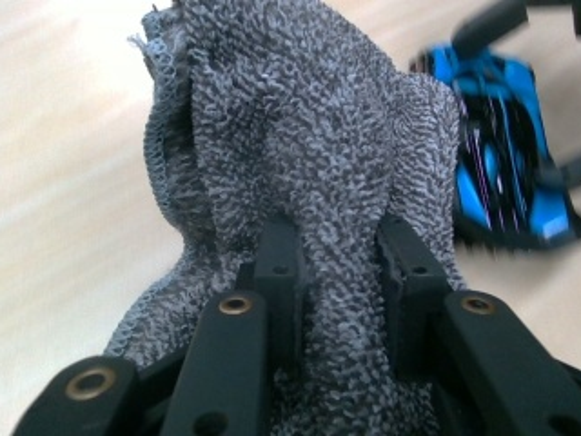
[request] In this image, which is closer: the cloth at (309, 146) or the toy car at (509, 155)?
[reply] The cloth
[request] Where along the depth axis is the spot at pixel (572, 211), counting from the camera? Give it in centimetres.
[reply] 17.7 centimetres
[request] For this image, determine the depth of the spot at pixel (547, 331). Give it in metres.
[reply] 0.185 metres
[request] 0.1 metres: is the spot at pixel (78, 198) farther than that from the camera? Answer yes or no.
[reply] Yes
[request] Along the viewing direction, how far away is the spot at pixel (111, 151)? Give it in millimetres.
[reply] 211 millimetres
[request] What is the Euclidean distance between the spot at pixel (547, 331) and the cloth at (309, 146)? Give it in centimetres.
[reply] 17.4 centimetres
